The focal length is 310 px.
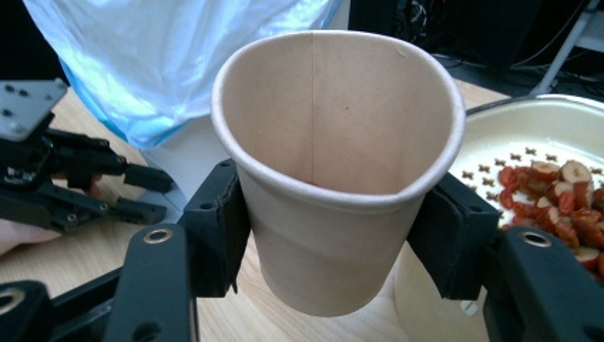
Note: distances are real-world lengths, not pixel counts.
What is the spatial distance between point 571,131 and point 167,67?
234 millimetres

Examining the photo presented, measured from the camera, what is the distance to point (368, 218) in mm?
62

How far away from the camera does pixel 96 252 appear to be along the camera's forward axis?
0.274m

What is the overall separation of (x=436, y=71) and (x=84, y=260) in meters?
0.313

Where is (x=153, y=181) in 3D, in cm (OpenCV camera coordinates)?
(-13.8, 1.0, 28.8)

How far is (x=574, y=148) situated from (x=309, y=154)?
0.568 feet

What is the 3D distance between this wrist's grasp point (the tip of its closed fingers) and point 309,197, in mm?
56

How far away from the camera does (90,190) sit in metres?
0.287

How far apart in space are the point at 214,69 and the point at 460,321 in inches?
6.92

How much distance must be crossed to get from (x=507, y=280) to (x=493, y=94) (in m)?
0.435

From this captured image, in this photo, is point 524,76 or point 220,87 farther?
point 524,76

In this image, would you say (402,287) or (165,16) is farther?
(402,287)

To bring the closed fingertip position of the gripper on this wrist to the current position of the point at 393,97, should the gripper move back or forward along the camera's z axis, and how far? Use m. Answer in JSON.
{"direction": "back", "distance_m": 0.018}

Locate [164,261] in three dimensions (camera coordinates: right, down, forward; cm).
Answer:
(-2.6, 1.8, 6.0)

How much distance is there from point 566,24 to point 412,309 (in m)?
1.936

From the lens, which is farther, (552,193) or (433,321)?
(433,321)

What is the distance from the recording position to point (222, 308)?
235 millimetres

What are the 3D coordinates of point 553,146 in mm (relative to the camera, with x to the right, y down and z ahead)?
(157, -15, 192)

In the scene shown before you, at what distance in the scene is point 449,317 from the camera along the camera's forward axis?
0.528 ft

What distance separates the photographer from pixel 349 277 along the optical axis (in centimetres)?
8.0

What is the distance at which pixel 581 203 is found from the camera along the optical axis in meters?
0.140

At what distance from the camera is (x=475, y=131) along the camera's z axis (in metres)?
0.185

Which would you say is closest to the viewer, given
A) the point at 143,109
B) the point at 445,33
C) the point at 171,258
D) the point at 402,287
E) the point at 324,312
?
the point at 171,258

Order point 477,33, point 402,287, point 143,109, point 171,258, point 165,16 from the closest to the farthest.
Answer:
point 171,258
point 165,16
point 143,109
point 402,287
point 477,33

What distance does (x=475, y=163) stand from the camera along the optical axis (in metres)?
0.187

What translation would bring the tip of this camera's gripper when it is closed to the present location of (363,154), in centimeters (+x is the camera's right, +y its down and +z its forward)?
(1.5, -1.3, 0.7)

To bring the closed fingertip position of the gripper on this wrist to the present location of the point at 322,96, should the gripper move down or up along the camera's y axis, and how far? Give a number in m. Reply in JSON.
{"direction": "up", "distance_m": 0.032}
